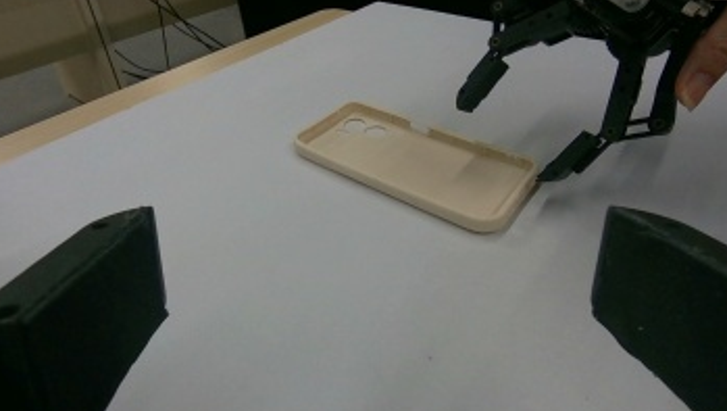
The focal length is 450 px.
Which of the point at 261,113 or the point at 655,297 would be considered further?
the point at 261,113

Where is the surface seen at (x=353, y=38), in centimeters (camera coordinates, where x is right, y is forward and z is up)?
(-1.3, 54.1, 20.2)

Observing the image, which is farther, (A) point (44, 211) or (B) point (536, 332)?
(A) point (44, 211)

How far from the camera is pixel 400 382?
201 millimetres

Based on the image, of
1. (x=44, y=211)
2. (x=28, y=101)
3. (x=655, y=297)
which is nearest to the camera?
(x=655, y=297)

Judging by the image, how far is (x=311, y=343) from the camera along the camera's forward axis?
0.710 feet

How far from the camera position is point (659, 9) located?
219 mm

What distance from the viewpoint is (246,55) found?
0.56m

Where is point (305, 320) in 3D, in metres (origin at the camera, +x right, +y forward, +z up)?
(-0.029, 0.227, -0.057)

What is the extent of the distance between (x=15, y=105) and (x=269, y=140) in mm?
2184

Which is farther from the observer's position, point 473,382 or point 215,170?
point 215,170

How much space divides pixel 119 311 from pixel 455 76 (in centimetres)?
42.9

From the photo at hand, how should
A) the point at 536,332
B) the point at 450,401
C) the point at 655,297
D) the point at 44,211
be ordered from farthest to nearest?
the point at 44,211
the point at 536,332
the point at 450,401
the point at 655,297

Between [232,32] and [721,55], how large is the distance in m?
2.18

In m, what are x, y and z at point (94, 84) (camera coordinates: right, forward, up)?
(-1.043, 1.679, 0.469)

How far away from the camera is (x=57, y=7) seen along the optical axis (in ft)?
4.50

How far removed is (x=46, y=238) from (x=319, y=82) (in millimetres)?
275

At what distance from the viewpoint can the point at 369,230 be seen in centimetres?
27.8

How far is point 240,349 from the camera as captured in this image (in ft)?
0.70

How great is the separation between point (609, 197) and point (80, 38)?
1.71 m

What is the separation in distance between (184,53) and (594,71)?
189.7cm

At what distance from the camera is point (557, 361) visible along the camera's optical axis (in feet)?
0.69

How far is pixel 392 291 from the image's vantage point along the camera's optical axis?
241 mm
